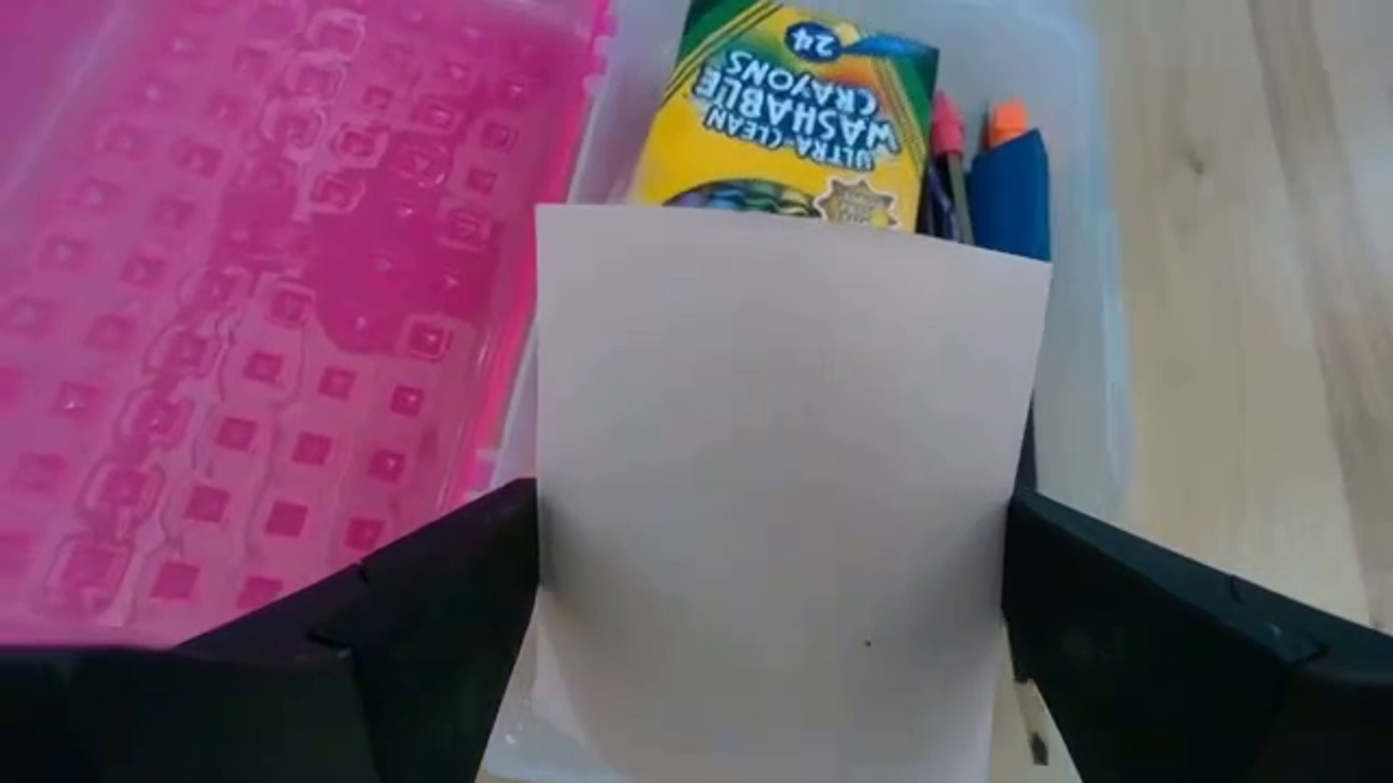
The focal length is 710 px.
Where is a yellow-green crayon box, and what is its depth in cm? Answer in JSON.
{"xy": [810, 114], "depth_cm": 18.1}
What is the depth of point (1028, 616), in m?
0.094
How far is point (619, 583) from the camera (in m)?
0.098
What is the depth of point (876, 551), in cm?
9.3
